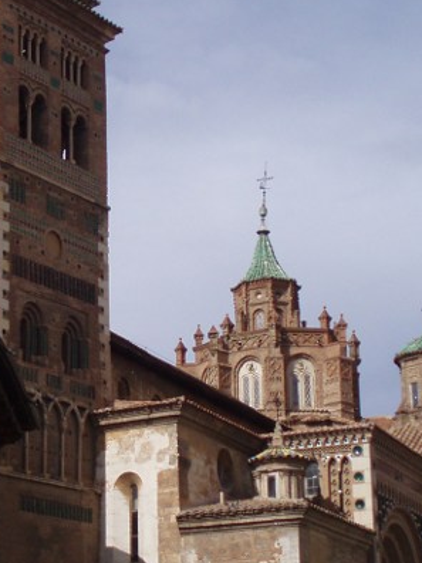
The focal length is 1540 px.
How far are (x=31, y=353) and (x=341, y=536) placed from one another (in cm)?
1022

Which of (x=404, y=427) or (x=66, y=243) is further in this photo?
(x=404, y=427)

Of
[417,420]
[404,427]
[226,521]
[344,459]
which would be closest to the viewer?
[226,521]

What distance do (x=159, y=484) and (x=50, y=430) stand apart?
3429mm

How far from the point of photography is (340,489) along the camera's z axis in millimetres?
48614

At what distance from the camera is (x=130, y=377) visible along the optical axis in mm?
48180

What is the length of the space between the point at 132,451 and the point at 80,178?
27.3ft

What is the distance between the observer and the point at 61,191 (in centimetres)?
4478

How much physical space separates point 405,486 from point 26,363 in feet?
54.5

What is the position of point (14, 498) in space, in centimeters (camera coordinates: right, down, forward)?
(-506, 559, 3983)

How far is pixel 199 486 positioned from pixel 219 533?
8.88ft

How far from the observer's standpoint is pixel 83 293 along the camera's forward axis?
147 feet

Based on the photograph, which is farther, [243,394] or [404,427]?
[243,394]

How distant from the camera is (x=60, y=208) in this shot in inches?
1754

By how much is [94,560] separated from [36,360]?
594cm

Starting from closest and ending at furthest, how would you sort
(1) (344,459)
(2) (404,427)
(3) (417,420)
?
(1) (344,459)
(2) (404,427)
(3) (417,420)

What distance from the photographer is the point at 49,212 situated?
44017 mm

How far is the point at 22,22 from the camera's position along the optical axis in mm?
44864

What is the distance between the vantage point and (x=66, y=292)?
4398 cm

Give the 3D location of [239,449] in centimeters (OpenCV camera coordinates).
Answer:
(86, 513, 4715)

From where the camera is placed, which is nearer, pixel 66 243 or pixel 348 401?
pixel 66 243

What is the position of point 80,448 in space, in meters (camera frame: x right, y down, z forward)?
(-3.66, 4.67, 43.18)

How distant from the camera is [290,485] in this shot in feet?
143
